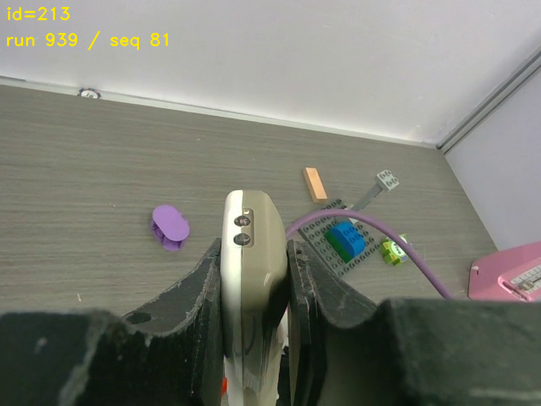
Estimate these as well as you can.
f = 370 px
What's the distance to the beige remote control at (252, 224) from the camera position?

12 cm, roughly.

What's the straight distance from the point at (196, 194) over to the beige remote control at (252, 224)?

51 cm or so.

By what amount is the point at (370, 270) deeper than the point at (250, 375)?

My estimate is 54 cm.

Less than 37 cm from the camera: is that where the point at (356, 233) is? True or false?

false

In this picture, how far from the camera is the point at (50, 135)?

Approximately 57 cm.

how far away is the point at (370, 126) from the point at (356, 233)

Around 39 cm, point to point.

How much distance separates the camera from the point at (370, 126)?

Approximately 91 cm.

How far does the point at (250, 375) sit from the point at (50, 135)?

Somewhere around 59 cm.

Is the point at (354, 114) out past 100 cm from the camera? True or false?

false

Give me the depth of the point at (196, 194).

That's 61 cm.

